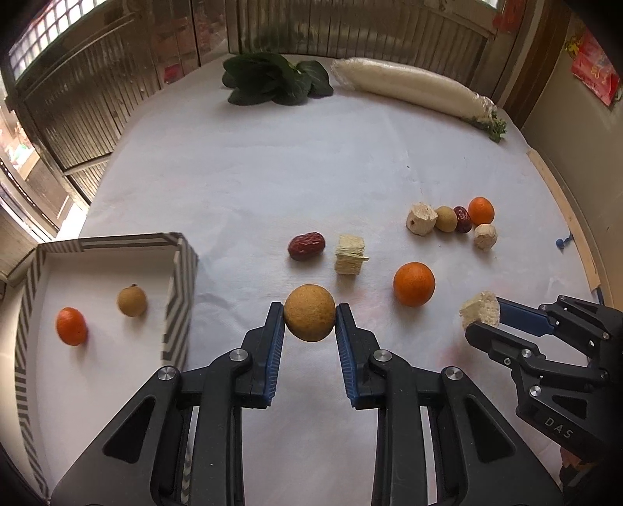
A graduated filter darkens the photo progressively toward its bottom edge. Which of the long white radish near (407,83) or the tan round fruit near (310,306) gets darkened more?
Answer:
The tan round fruit
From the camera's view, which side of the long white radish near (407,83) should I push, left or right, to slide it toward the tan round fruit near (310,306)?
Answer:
Right
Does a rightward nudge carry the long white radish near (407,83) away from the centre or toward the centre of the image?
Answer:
Away from the centre
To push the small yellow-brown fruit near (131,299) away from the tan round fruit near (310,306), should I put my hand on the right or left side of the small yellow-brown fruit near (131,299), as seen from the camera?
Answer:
Right
